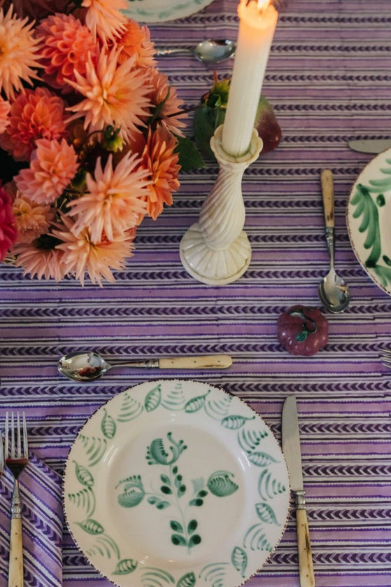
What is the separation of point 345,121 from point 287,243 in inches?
8.4

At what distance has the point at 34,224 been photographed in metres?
0.51

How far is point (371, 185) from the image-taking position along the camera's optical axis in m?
0.79

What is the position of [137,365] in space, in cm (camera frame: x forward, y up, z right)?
(71, -9, -7)

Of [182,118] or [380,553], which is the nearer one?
[380,553]

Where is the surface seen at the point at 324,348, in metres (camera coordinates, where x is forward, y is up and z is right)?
(0.75, -0.07, 0.16)

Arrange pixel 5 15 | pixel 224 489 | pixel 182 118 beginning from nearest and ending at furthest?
1. pixel 5 15
2. pixel 224 489
3. pixel 182 118

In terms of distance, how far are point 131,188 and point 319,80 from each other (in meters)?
0.51

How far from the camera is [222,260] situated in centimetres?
75

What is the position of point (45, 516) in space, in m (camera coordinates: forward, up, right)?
(0.64, -0.24, -0.16)

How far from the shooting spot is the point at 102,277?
755mm

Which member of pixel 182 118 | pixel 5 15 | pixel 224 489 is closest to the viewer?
pixel 5 15

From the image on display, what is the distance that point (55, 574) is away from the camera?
62 centimetres

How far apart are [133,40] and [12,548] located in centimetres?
51

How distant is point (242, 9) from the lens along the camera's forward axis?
491 mm

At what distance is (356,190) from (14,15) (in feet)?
1.53

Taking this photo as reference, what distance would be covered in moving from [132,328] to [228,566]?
0.29 m

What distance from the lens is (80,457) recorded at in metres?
0.65

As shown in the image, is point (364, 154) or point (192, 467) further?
point (364, 154)

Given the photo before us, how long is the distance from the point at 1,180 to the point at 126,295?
27 cm

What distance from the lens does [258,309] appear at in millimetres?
759

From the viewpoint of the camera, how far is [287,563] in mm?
660

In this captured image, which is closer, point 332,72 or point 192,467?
point 192,467
